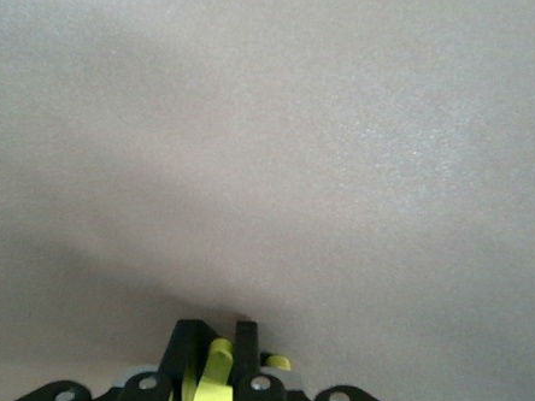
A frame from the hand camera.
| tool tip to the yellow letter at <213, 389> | 0.017 m |
